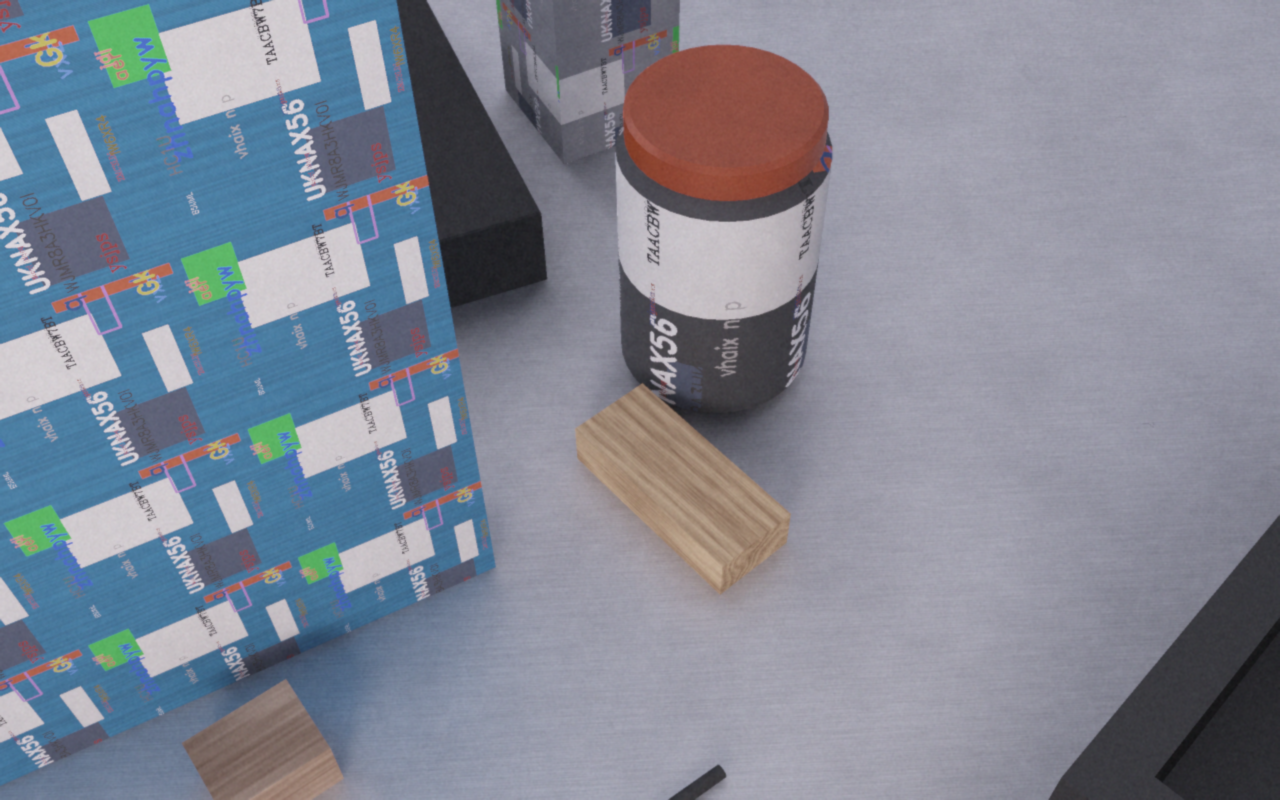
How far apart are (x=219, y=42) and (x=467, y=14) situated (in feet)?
1.479

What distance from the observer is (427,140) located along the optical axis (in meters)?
0.587

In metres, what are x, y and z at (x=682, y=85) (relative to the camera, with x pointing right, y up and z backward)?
(0.015, 0.112, -0.467)

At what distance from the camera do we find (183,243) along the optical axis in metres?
0.321

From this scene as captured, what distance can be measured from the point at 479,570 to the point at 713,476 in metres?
0.095

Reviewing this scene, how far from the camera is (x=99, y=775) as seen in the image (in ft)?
1.453

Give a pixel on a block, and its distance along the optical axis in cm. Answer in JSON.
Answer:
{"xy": [682, 487], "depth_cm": 49.2}

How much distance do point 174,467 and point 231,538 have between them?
0.042m

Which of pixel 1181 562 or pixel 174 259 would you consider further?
pixel 1181 562

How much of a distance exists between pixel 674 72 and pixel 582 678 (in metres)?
0.220

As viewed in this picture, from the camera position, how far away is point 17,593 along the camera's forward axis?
0.379 meters

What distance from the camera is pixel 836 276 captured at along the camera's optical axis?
589 millimetres

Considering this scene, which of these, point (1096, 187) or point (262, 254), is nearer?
point (262, 254)

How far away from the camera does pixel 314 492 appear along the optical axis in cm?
41.1

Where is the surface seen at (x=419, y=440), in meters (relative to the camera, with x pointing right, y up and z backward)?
(-0.071, -0.013, -0.418)

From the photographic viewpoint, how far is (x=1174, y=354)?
558mm

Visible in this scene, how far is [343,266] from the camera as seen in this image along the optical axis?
351 mm

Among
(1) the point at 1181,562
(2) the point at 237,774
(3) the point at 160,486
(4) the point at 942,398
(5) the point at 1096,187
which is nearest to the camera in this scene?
(3) the point at 160,486
